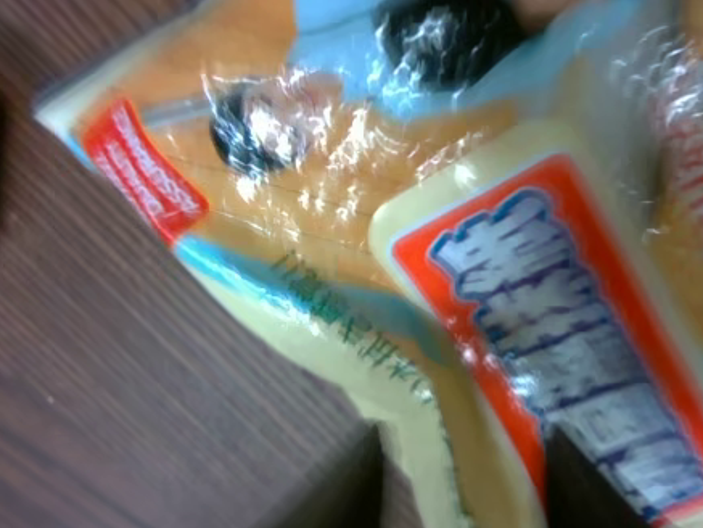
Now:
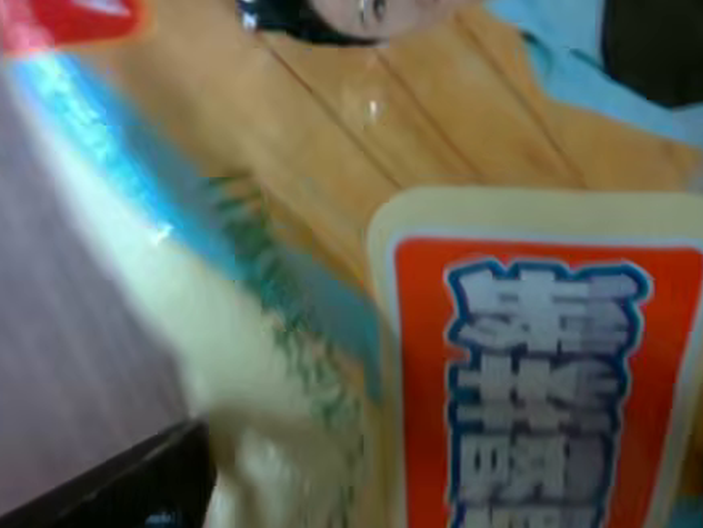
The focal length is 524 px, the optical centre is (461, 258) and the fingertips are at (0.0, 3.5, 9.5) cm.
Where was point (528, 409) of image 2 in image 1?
[541, 323]
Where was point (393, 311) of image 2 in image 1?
[416, 294]
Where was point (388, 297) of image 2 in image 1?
[407, 286]
